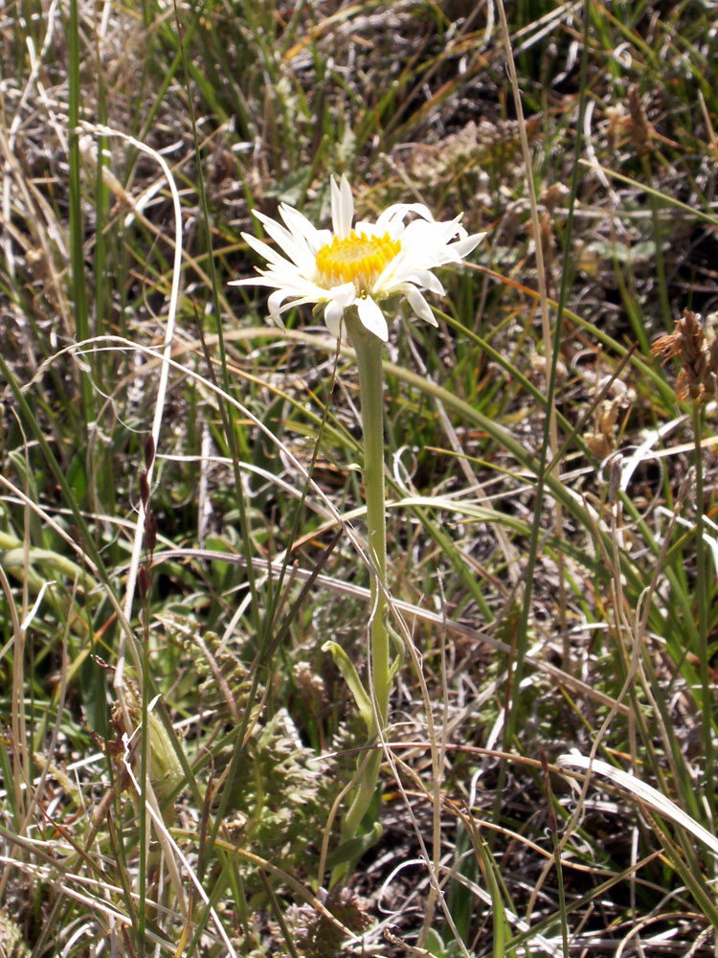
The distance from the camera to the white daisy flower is 7.9 inches.
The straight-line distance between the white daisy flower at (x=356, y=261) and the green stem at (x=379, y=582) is 1.9 inches.
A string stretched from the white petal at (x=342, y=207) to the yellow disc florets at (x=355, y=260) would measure 0.8 inches.
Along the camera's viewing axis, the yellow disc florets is 7.9 inches out.
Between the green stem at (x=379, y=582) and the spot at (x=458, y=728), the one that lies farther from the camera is the spot at (x=458, y=728).
